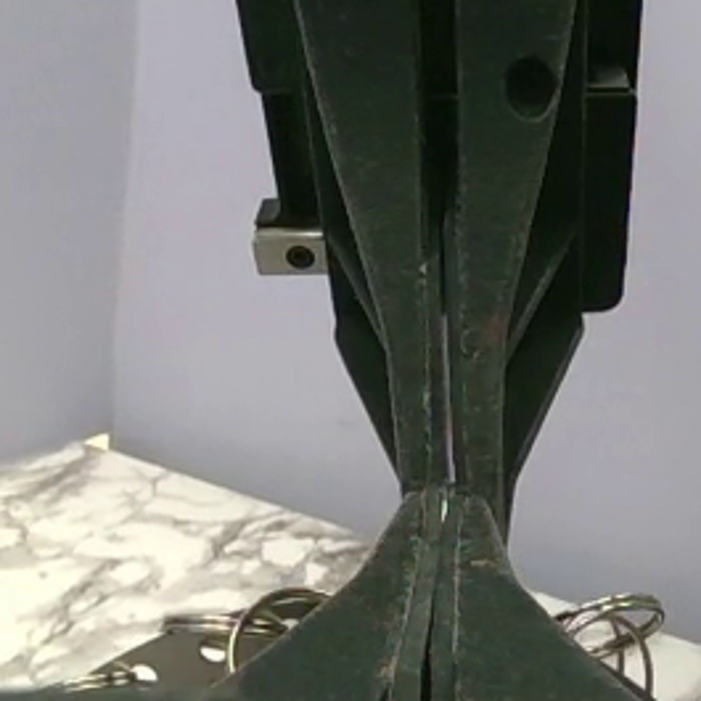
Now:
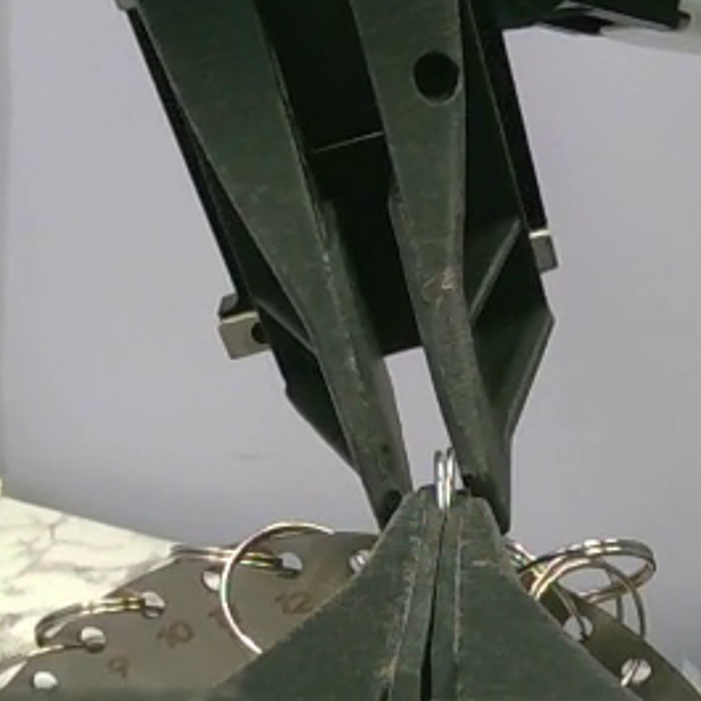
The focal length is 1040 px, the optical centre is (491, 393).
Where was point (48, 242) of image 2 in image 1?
[165, 205]
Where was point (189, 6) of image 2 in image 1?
moved
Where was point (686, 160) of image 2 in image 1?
out of view
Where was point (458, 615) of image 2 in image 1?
on the gripper
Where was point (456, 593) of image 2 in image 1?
on the gripper
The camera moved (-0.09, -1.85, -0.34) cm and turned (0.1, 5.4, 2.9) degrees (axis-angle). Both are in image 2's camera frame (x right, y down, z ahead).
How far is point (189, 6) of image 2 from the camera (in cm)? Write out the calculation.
Same point in image 1: it moved, so can't triangulate
Depth ≈ 18.2 cm
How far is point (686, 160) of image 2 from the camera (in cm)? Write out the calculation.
Same point in image 1: out of view, so can't triangulate
Depth ≈ 76.0 cm
